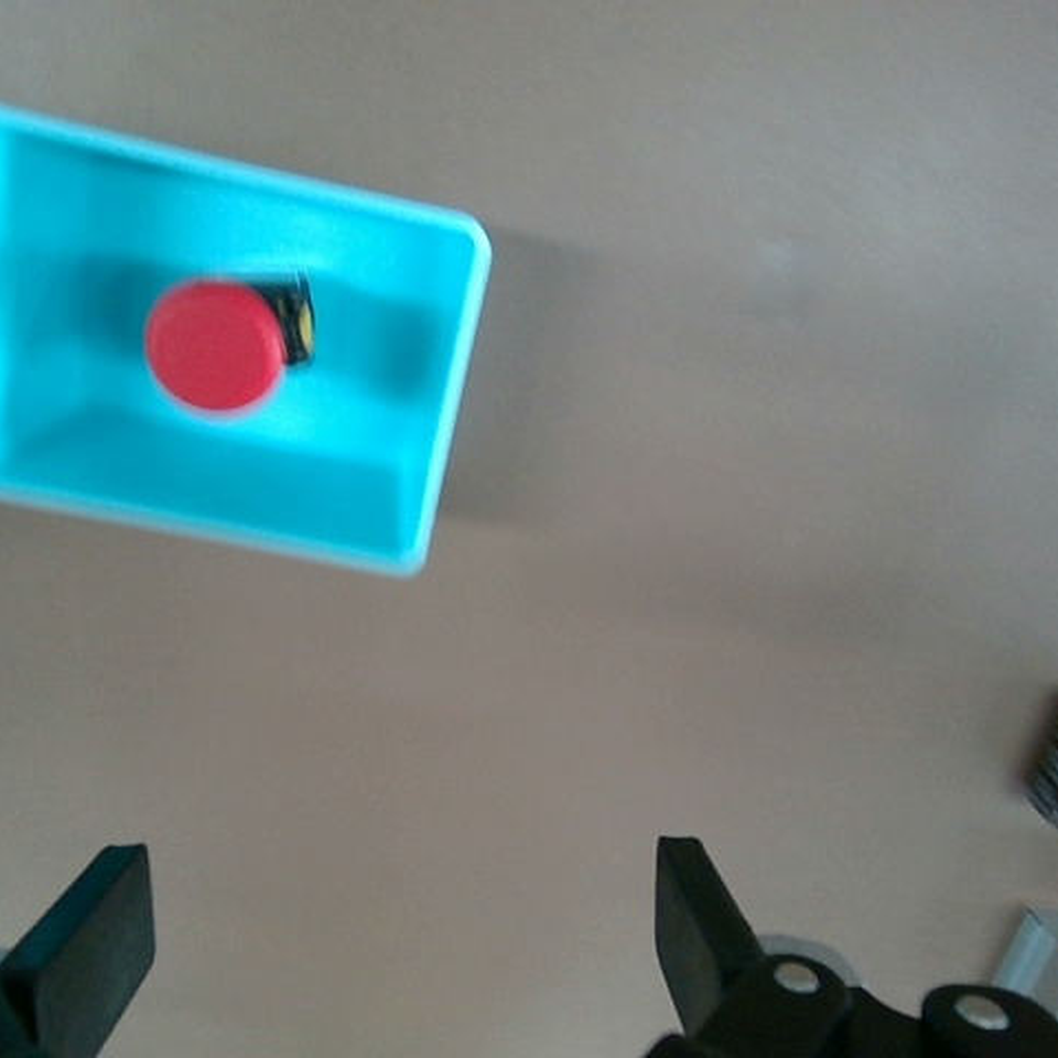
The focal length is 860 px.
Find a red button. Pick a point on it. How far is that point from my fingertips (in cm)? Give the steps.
Where the fingertips would meet: at (409, 861), depth ~ 16.4 cm
Red button: at (214, 331), depth ~ 23.1 cm
Ahead = object depth - fingertip depth = 23.1 - 16.4 = 6.7 cm
Right of the fingertips ~ -5.7 cm
Down from the fingertips ~ -11.8 cm
Distance = sqrt(ahead**2 + right**2 + down**2) = sqrt(6.7**2 + (-5.7)**2 + (-11.8)**2) = 14.7 cm
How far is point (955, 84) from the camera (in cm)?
27.8
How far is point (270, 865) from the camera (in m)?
0.41
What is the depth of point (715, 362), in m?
0.32
